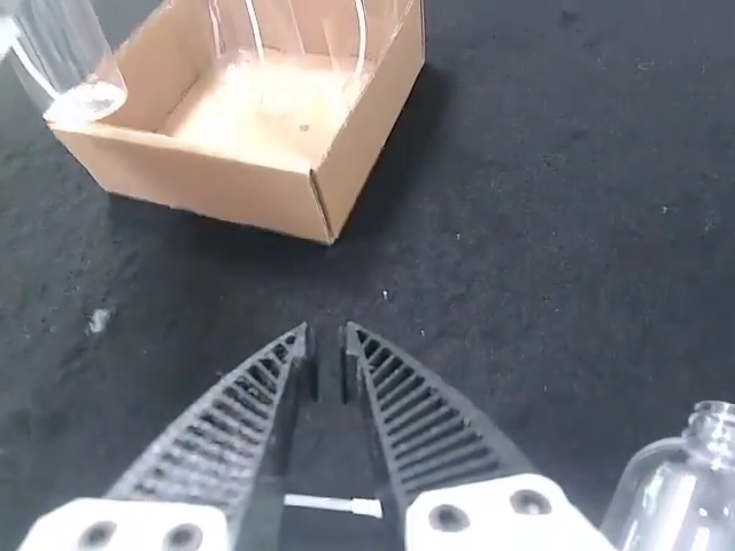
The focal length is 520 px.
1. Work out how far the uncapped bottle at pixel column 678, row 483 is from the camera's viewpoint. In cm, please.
14.8 cm from the camera.
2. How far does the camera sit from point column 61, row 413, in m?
Close to 0.235 m.
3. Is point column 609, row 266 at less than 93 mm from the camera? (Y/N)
N
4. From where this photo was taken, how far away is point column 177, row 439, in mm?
About 92 mm from the camera.
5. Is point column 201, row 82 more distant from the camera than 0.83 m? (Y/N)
N
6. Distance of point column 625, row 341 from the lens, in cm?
Roughly 20.8 cm from the viewpoint.
